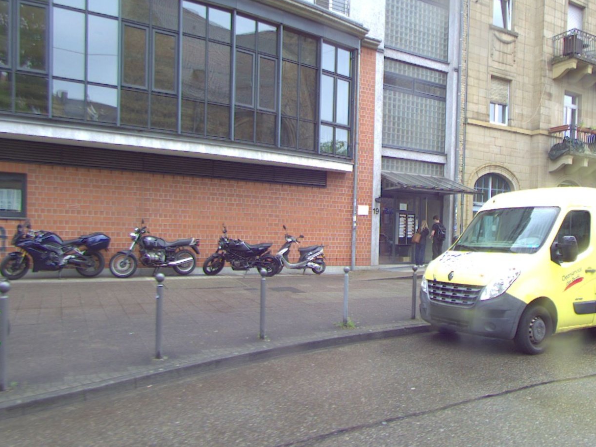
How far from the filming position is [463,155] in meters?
17.7

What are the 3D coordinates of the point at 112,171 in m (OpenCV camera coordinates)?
(-4.60, -1.23, 12.70)

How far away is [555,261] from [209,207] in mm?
9409

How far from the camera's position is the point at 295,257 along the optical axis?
13.9 metres

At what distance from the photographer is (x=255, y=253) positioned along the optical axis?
13.0m

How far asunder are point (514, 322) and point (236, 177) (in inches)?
371

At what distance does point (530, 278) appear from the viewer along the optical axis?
21.0 feet

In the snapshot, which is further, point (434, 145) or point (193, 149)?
point (434, 145)

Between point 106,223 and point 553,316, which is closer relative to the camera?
point 553,316

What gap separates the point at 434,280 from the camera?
7.26 meters

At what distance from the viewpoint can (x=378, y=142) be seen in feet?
52.9

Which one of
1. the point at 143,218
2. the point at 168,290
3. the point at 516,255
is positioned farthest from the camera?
the point at 143,218

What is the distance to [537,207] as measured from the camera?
26.3 feet

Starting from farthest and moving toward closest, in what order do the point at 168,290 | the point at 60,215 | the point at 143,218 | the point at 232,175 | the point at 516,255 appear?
the point at 232,175 > the point at 143,218 > the point at 60,215 > the point at 168,290 > the point at 516,255

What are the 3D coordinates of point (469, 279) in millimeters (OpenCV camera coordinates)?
(2463, 770, 6697)

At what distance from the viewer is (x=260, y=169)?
14395mm

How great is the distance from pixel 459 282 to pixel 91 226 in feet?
30.4

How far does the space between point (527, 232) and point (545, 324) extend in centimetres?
130

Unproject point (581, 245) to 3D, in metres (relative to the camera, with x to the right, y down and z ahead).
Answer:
(4.31, 0.32, 6.96)

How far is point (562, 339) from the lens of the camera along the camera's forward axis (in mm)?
6901

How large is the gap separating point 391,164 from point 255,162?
5.17 metres

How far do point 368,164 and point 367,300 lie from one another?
287 inches
